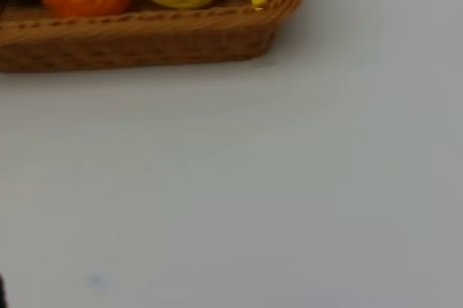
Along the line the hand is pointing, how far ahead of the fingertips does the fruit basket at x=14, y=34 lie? 15.3 in
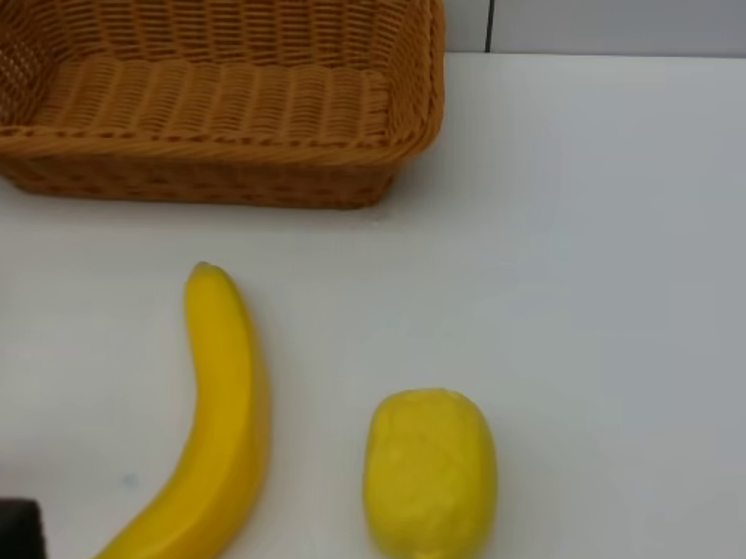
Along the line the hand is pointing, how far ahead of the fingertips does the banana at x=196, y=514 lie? 8.8 in
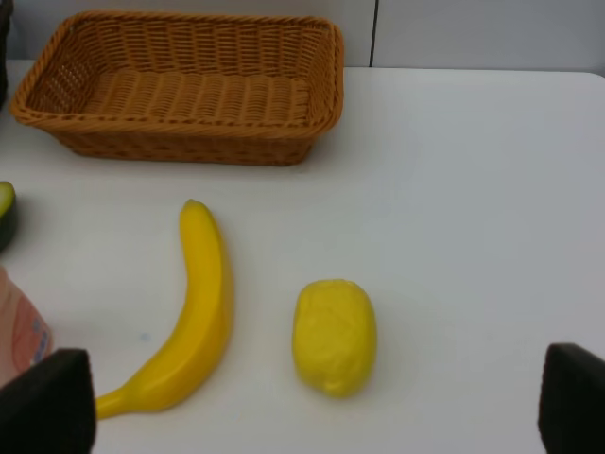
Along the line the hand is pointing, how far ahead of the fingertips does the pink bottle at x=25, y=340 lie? 9.2 in
